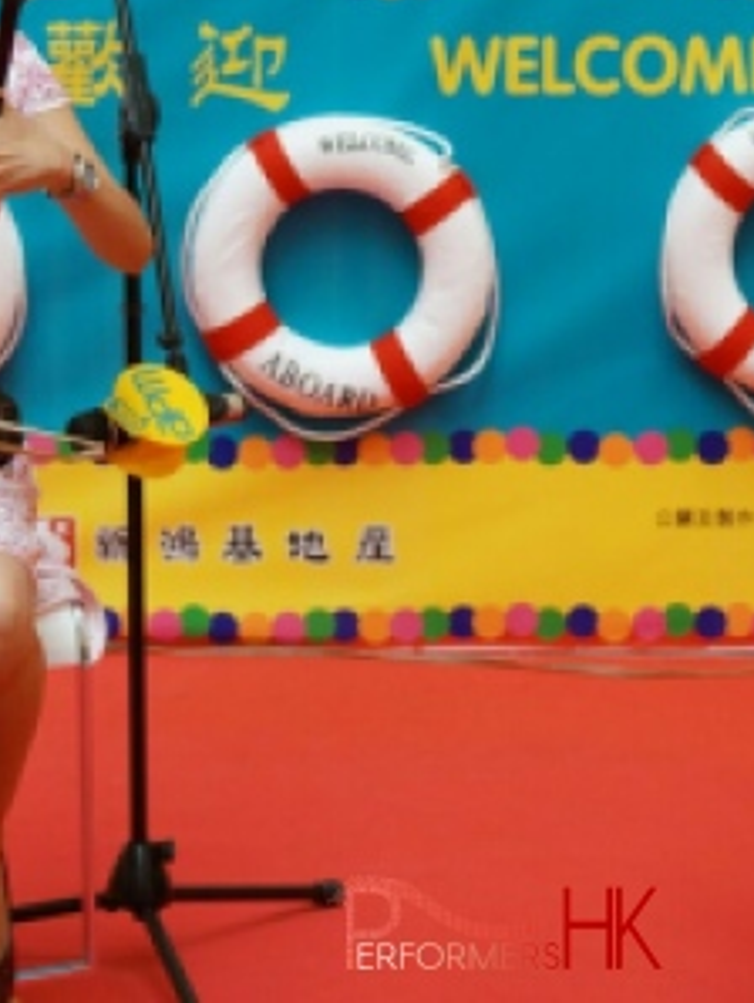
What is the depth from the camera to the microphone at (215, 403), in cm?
228.5
